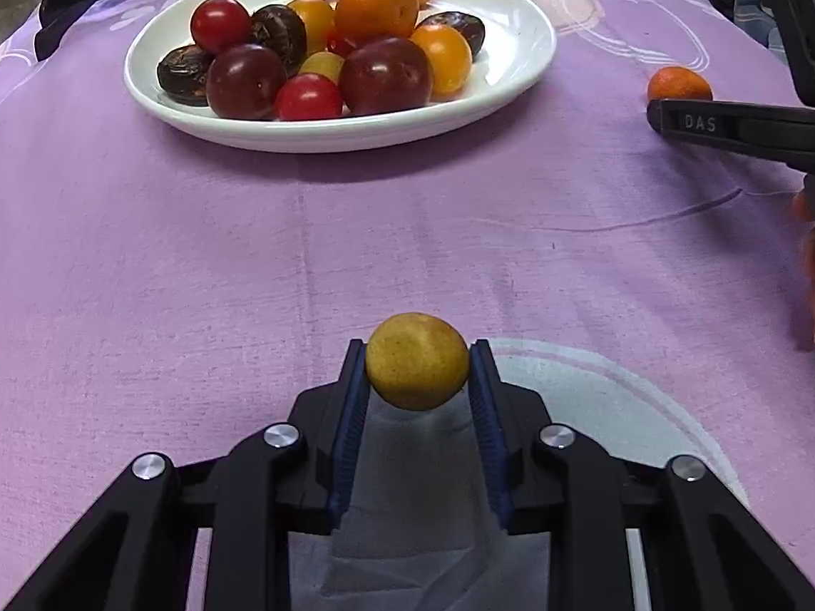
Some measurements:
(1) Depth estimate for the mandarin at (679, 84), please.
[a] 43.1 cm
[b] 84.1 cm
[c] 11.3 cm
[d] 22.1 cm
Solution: d
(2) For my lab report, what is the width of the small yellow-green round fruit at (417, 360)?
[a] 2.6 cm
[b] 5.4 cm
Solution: a
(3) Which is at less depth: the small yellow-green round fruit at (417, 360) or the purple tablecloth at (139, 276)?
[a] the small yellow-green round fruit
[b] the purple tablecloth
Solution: a
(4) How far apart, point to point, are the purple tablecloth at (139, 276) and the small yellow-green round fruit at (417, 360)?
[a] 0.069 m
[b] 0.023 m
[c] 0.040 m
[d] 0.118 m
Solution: d
